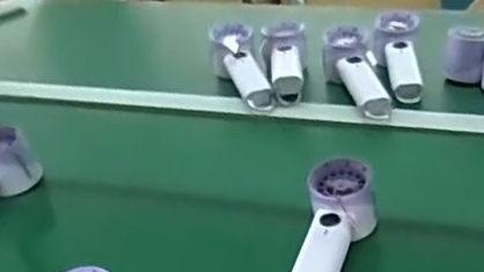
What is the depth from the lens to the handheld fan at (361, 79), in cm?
96.3
